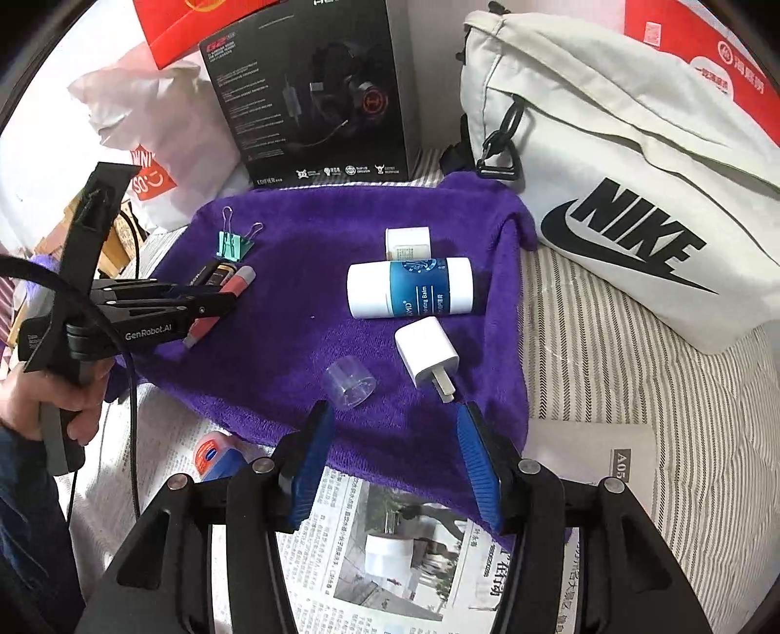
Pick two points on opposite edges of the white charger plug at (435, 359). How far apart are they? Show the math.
Actual size: about 2.6 cm
Opposite edges: (409, 373), (455, 350)
Size in pixels = sqrt((455 - 409)^2 + (373 - 350)^2) = 51 px
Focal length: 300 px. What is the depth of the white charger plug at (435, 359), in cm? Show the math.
Distance from the camera = focal length * actual size / size in pixels = 300 * 2.6 / 51 = 15.3 cm
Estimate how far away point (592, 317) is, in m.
0.187
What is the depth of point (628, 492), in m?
0.055
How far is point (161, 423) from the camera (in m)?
0.181
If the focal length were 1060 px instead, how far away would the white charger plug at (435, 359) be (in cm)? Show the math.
Distance from the camera = focal length * actual size / size in pixels = 1060 * 2.6 / 51 = 54.0 cm
